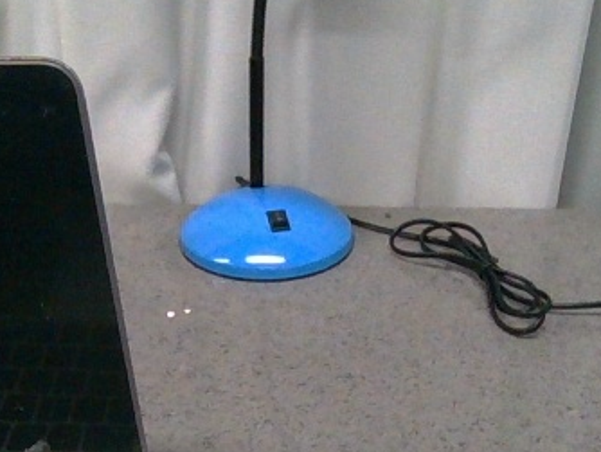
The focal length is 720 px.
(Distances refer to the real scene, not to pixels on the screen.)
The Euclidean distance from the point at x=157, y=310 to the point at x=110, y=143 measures 20.2 cm.
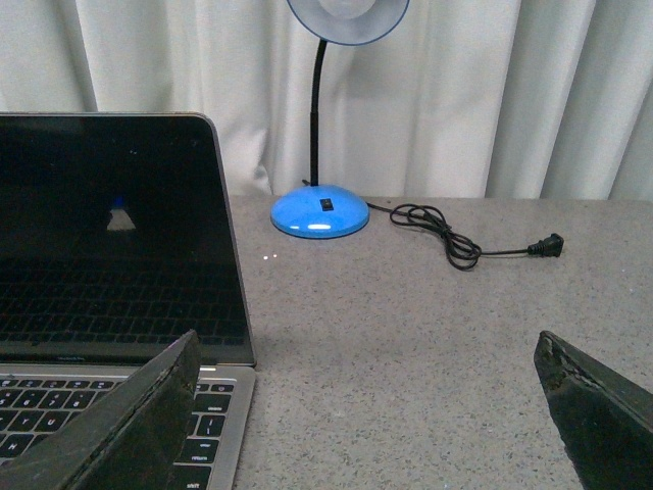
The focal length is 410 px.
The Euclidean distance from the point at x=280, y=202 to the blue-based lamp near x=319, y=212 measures 7.3 cm.
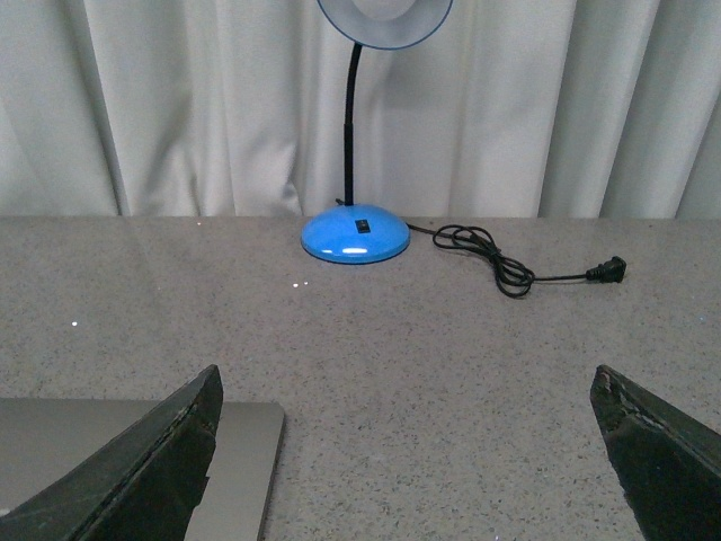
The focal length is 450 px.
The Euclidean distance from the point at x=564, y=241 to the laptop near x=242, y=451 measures 47.7 cm.
